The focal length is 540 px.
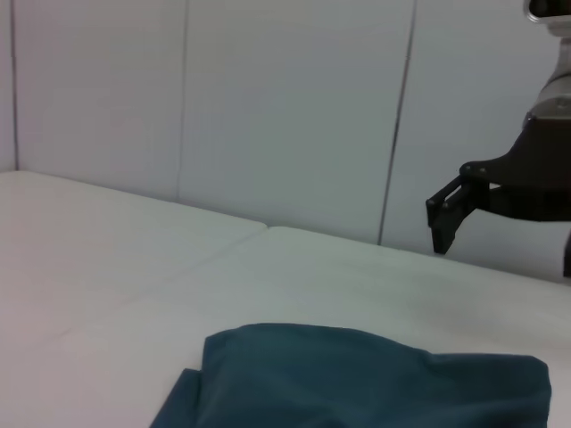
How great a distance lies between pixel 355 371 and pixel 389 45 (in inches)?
20.69

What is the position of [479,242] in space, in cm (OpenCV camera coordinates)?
(29.6, 3.7, 81.0)

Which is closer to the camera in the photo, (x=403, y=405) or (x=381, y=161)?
(x=403, y=405)

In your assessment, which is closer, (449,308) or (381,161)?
(449,308)

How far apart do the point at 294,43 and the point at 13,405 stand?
2.153 feet

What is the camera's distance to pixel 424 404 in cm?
43.5

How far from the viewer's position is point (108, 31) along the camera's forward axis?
993 millimetres

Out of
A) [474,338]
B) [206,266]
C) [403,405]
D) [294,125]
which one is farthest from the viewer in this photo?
[294,125]

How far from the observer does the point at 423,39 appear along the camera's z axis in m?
0.78

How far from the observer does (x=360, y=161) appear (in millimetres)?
857

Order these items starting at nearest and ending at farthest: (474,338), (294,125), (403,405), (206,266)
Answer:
(403,405) → (474,338) → (206,266) → (294,125)

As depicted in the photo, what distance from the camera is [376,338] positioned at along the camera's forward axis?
0.49 meters

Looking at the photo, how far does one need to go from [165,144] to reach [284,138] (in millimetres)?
239

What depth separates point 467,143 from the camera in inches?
30.92

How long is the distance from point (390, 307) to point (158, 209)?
0.48 meters

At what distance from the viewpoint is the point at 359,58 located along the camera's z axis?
82.5 centimetres

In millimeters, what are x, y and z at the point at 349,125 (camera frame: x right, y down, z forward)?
(110, -145, 853)

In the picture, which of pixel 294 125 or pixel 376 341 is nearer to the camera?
pixel 376 341

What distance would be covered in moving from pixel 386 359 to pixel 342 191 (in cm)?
44.2

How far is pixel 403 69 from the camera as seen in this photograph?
0.80 meters

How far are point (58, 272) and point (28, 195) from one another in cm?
38.1

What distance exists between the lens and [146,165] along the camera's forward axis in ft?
3.37

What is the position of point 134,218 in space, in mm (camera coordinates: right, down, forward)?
(-238, 1, 896)
